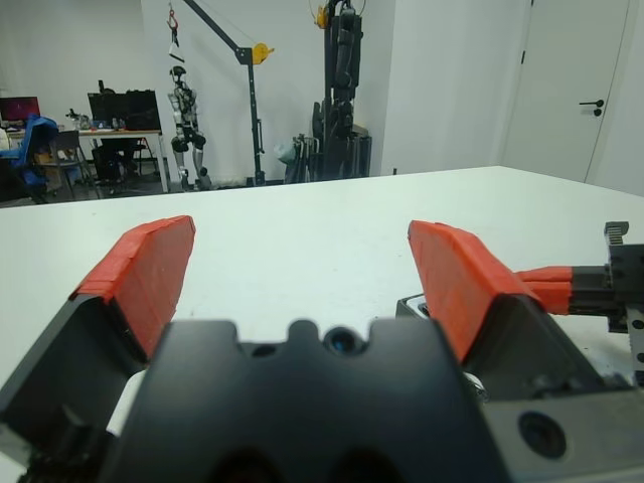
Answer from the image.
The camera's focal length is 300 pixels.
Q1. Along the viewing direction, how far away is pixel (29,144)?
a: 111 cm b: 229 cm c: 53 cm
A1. b

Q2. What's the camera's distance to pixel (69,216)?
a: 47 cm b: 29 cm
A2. a

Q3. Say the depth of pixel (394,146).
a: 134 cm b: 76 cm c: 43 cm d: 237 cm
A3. d

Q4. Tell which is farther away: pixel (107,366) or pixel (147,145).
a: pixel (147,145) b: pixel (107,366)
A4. a

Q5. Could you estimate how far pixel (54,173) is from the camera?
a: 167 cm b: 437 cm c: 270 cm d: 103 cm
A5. c

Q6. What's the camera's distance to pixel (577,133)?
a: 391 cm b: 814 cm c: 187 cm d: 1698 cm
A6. c

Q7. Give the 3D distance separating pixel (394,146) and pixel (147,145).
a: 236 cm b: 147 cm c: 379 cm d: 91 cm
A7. a

